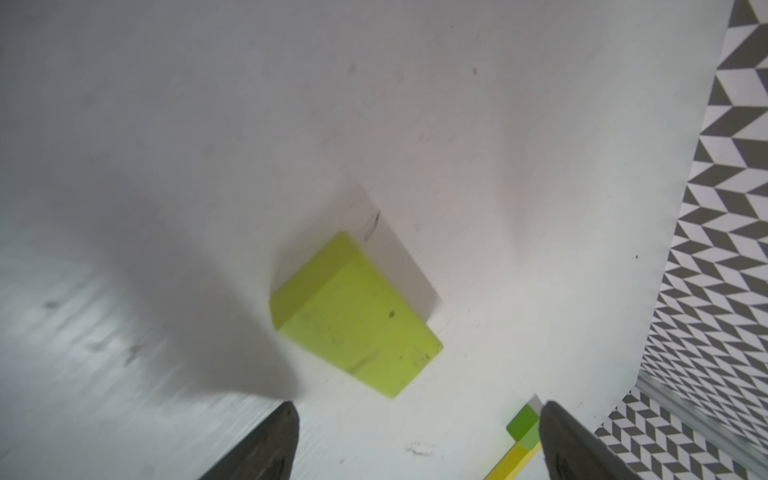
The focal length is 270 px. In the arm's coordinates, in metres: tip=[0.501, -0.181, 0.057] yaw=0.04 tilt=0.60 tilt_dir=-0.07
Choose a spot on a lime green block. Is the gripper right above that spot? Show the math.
Lime green block: at (340, 311)
Spot straight below the gripper: (388, 381)
Offset right in the picture: about -0.014 m
Offset up in the picture: about 0.038 m
Picture right, in the arm's axes = (cos(yaw), sin(yaw)) = (cos(0.04), sin(0.04)) = (0.999, 0.040)
Picture up, in the arm's axes = (-sin(yaw), cos(yaw)) = (-0.040, 0.999)
Move = offset right * picture right + offset up * picture up = -0.014 * (0.999, 0.040) + 0.038 * (-0.040, 0.999) = (-0.016, 0.037) m
Goal = tip + move = (0.501, -0.181) + (-0.016, 0.037) = (0.485, -0.144) m
Distance to move = sqrt((-0.016)^2 + 0.037^2) = 0.040 m
Lined up (within 0.02 m)? 0.040 >= 0.02, so no
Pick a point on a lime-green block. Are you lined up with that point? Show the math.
Lime-green block: at (526, 417)
Spot straight below the gripper: (388, 381)
Offset right in the picture: about 0.149 m
Offset up in the picture: about -0.169 m
Picture right, in the arm's axes = (cos(yaw), sin(yaw)) = (cos(0.04), sin(0.04)) = (0.999, 0.040)
Picture up, in the arm's axes = (-sin(yaw), cos(yaw)) = (-0.040, 0.999)
Move = offset right * picture right + offset up * picture up = 0.149 * (0.999, 0.040) + (-0.169) * (-0.040, 0.999) = (0.156, -0.163) m
Goal = tip + move = (0.501, -0.181) + (0.156, -0.163) = (0.657, -0.344) m
Distance to move = sqrt(0.156^2 + (-0.163)^2) = 0.226 m
Lined up (within 0.02 m)? 0.226 >= 0.02, so no
